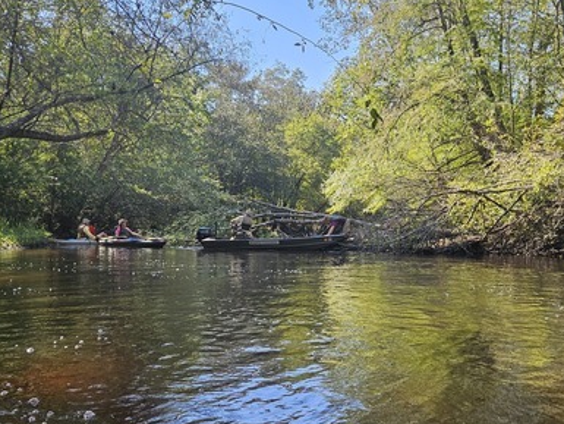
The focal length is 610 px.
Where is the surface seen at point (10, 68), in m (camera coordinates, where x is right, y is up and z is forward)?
(-4.70, 2.50, 11.08)

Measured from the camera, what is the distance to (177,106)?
13952 millimetres

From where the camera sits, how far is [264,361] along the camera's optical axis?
569 cm

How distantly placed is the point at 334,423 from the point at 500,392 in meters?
1.39

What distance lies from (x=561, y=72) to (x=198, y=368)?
635 inches

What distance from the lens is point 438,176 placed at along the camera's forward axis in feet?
61.7

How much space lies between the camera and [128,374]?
533cm

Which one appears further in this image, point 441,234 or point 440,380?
point 441,234

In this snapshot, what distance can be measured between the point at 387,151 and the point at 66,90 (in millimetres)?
10055

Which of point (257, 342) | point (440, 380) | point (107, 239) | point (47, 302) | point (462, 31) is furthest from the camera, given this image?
point (107, 239)

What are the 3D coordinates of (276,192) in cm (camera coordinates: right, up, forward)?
(-38, 135, 4361)

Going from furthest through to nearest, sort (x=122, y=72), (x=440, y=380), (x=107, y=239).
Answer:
(x=107, y=239)
(x=122, y=72)
(x=440, y=380)

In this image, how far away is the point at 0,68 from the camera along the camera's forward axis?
12527 mm

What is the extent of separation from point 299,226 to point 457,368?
26.1m

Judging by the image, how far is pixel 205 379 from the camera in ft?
16.8

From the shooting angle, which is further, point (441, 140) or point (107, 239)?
point (107, 239)

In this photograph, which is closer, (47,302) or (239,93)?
(47,302)

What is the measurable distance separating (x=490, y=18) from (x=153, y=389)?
18433 mm

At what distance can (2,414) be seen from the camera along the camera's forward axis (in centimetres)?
431

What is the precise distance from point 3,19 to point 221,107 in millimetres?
31189

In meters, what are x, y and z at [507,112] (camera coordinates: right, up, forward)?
(7.09, 3.14, 18.67)

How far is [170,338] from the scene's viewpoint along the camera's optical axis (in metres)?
6.83

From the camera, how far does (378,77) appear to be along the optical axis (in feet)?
62.9
